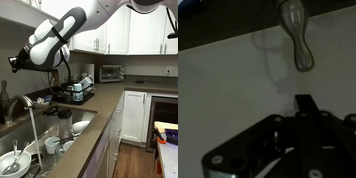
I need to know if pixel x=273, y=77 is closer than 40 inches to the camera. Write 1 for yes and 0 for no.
1
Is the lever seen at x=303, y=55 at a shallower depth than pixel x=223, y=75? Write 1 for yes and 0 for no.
1
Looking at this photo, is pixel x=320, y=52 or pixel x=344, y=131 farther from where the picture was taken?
pixel x=320, y=52
